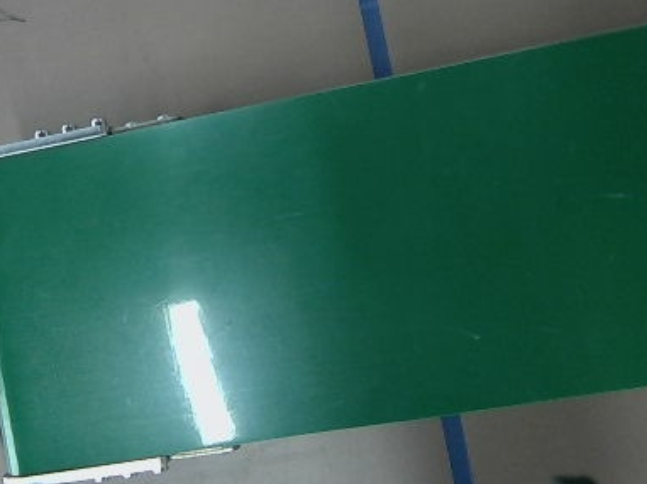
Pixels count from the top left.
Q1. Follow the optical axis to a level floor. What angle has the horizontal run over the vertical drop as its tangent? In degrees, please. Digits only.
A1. 4

